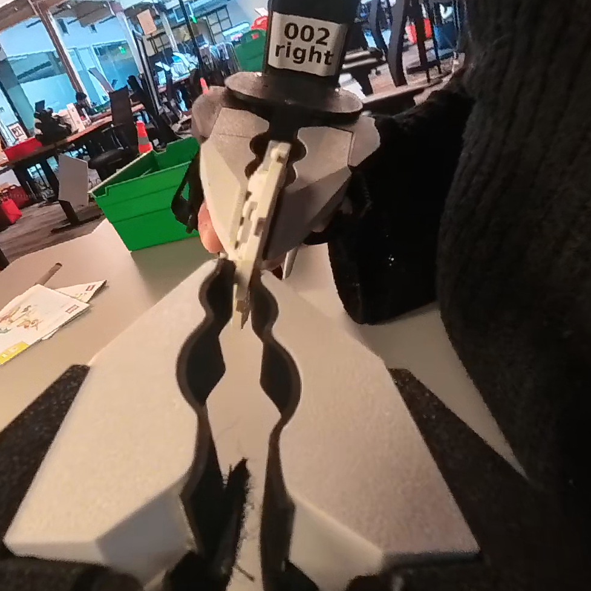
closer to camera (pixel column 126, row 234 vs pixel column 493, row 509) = pixel column 493, row 509
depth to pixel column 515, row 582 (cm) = 6.2
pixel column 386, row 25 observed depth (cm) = 423.6
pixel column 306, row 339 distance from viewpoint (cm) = 10.4
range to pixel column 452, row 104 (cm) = 30.7
